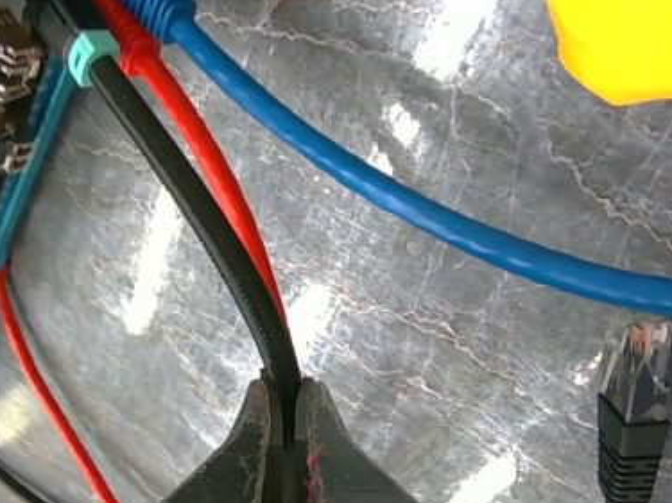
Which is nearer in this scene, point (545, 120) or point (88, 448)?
point (545, 120)

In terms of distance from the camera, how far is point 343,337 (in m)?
0.19

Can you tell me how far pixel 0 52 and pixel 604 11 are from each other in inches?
5.20

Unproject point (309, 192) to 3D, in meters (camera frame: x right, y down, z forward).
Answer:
(-0.007, -0.015, 0.183)

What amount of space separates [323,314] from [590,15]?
0.367 feet

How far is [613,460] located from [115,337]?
0.19 metres

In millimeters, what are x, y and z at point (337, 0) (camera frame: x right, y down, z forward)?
(0, -55, 159)

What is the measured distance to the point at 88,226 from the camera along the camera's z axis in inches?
9.74

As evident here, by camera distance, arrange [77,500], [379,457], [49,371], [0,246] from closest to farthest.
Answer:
[379,457] < [0,246] < [49,371] < [77,500]

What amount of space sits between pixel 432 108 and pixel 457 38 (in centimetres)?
1.5

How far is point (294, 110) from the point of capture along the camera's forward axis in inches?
6.92

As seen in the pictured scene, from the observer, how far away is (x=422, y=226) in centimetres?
12.7

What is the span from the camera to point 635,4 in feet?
0.31

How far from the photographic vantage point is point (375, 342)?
0.614 feet

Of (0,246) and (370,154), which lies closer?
(370,154)

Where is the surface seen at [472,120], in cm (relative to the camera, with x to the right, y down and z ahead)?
(2.8, -2.7, 15.0)

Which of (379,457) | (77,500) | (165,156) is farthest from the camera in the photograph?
(77,500)

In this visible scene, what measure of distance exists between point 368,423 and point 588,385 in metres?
0.07

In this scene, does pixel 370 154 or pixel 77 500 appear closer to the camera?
pixel 370 154

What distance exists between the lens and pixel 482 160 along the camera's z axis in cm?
15.2

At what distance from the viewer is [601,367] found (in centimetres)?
15.2

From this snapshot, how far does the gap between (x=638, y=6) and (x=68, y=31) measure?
113 millimetres

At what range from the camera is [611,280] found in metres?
0.11
